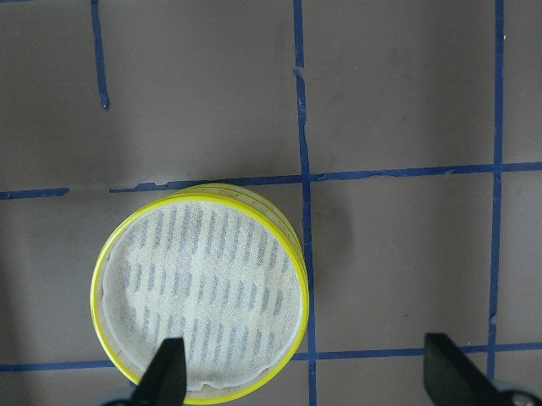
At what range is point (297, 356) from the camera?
0.521m

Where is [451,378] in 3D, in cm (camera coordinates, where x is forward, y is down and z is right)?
(12.4, 5.5, 5.6)

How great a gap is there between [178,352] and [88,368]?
48.5 cm

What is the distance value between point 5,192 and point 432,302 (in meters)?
0.565

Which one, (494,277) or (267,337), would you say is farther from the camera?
(494,277)

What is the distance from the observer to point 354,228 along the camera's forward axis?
494 millimetres

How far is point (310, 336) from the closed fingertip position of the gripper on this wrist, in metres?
0.377

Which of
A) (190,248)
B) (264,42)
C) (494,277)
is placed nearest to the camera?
(190,248)

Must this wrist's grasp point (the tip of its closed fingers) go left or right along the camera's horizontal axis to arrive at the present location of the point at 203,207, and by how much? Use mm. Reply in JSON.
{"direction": "left", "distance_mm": 83}

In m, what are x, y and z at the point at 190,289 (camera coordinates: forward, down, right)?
(0.422, 0.093, -0.089)

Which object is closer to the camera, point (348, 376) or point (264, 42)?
point (264, 42)

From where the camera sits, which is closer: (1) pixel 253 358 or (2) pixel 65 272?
(1) pixel 253 358

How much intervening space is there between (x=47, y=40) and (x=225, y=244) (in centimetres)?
33.3

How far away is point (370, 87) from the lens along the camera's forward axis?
0.470 metres

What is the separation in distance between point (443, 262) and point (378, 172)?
14.3 cm

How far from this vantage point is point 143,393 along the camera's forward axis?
0.364ft

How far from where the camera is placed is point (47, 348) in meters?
0.532

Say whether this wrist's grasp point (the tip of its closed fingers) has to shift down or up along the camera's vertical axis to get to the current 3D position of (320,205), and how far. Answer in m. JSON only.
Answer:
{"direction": "up", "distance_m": 0.054}

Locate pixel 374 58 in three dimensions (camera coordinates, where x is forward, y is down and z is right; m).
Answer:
(0.465, -0.171, 0.120)

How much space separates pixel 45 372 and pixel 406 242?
51.5 centimetres

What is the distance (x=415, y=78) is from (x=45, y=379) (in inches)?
24.60

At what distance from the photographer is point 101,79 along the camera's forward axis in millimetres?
477

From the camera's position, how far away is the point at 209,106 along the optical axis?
47.8cm

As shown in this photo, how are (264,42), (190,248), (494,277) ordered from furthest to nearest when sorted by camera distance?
(494,277)
(264,42)
(190,248)

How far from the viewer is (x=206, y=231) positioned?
0.412 metres

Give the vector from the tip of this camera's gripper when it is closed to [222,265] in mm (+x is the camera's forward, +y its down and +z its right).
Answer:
(257, 8, -65)

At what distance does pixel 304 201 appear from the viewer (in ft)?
1.611
